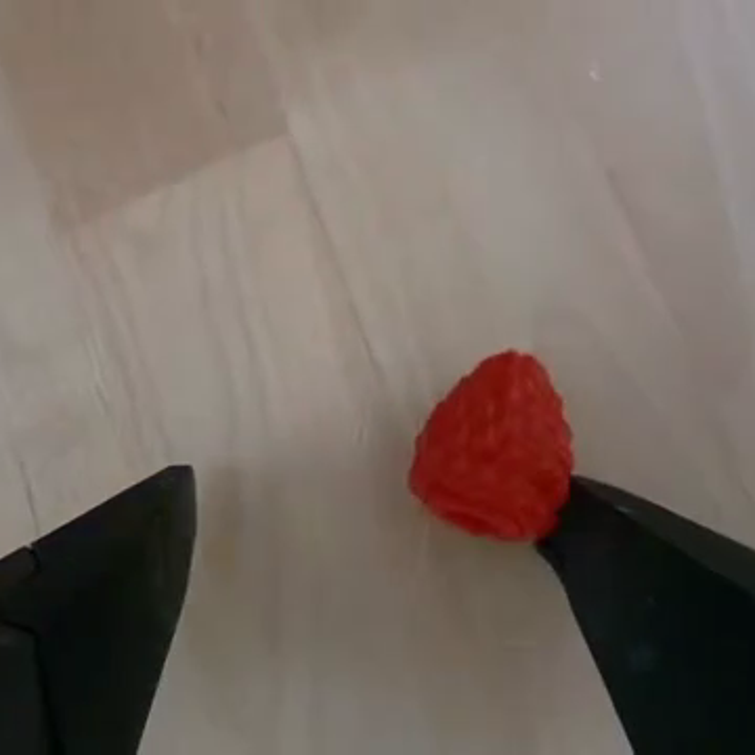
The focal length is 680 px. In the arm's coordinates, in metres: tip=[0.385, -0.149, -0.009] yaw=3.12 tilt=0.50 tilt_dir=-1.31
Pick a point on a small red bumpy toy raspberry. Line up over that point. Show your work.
Small red bumpy toy raspberry: at (491, 445)
Where the gripper would land: (371, 502)
Error right in the picture ≈ 0.017 m
Error up in the picture ≈ 0.008 m
Picture right, in the arm's axes = (cos(yaw), sin(yaw)) = (cos(3.12), sin(3.12)) = (-1.000, 0.022)
Picture up, in the arm's axes = (-sin(yaw), cos(yaw)) = (-0.022, -1.000)
Move = error right · picture right + error up · picture up = 0.017 · (-1.000, 0.022) + 0.008 · (-0.022, -1.000) = (-0.017, -0.008) m
New position = tip + move = (0.385, -0.149) + (-0.017, -0.008) = (0.368, -0.157) m
Length of the move = √((-0.017)² + (-0.008)²) = 0.019 m
Lined up to begin with (within 0.02 m)? 0.019 < 0.02, so yes
